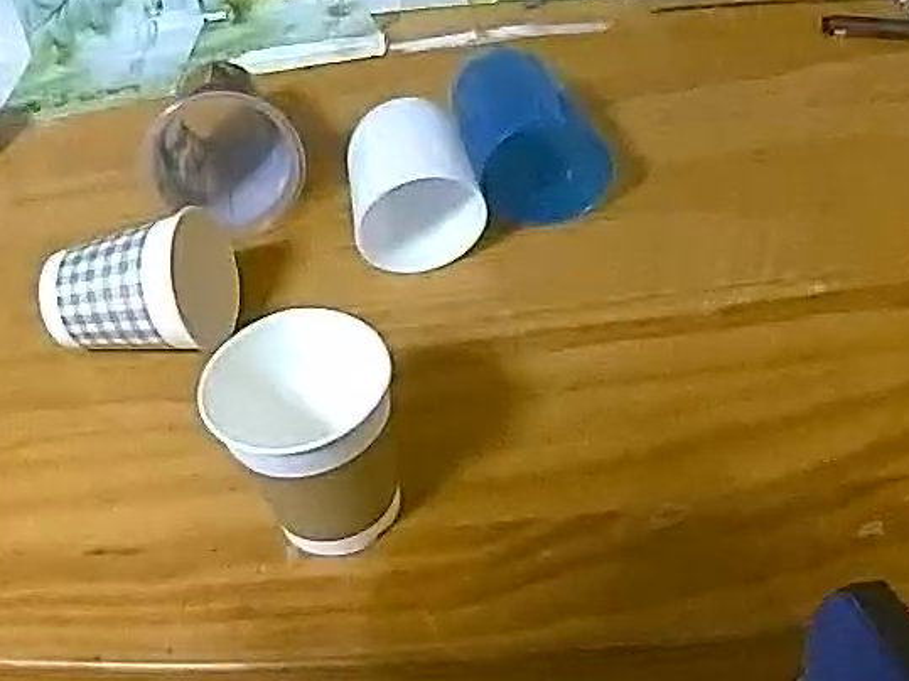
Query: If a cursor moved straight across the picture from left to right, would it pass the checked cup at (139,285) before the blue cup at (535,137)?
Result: yes
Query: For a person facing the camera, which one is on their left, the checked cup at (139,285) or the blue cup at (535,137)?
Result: the blue cup
